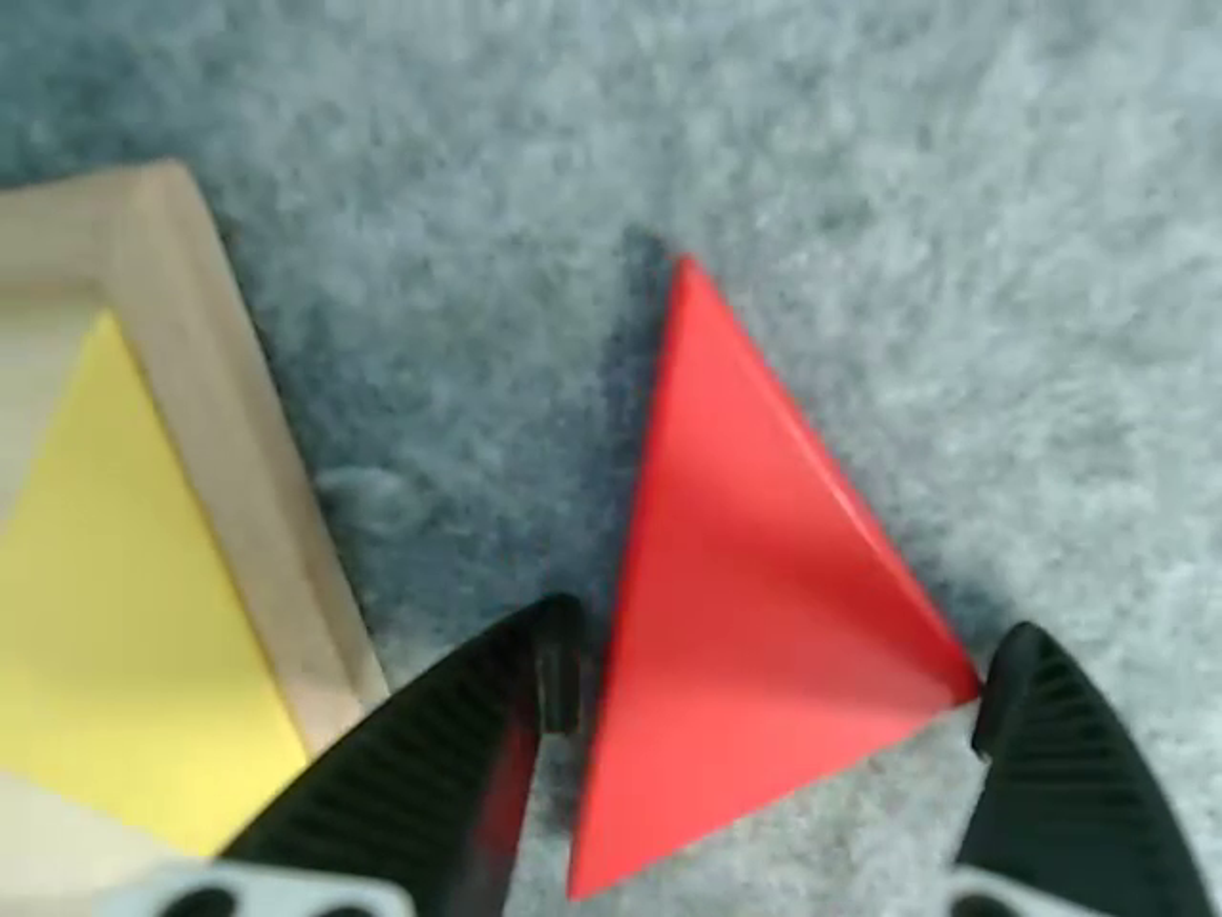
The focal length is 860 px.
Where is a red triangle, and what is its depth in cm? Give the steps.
Pixel: (783, 648)
Opposite edges: (623, 576), (952, 634)
Size in pixels = sqrt((952 - 623)^2 + (634 - 576)^2) = 334 px
Actual size: about 4.2 cm
Distance = focal length * actual size / size in pixels = 860 * 4.2 / 334 = 10.8 cm
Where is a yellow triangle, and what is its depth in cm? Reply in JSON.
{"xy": [142, 707], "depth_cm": 11.1}
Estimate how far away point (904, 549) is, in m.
0.111
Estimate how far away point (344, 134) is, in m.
0.091
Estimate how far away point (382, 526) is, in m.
0.110
